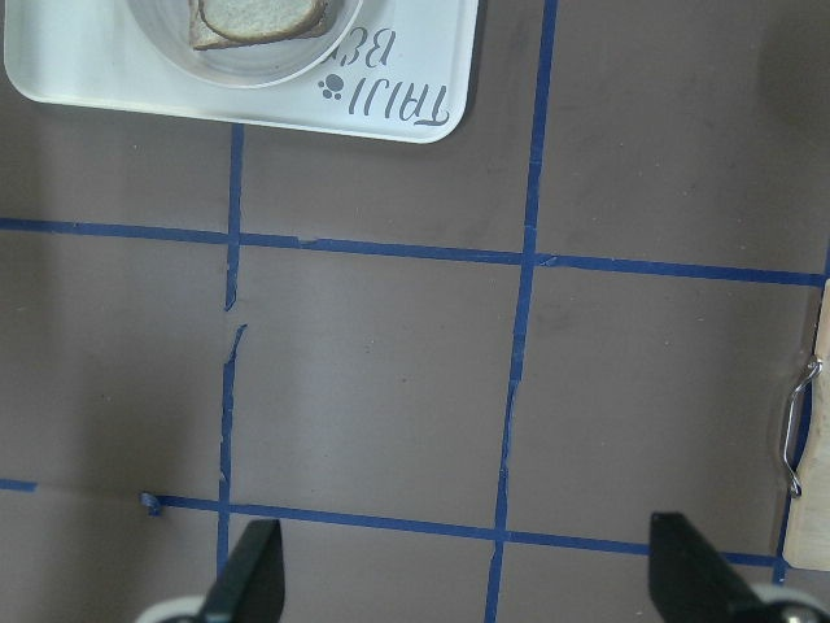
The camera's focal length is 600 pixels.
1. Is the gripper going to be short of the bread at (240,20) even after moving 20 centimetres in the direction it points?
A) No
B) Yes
B
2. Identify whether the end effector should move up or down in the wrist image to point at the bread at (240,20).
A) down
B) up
B
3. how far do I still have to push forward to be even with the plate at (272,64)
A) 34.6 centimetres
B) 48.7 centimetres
A
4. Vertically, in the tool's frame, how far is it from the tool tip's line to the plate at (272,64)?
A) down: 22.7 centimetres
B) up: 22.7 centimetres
B
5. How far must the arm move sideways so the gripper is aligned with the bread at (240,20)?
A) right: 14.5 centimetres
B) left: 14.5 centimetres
B
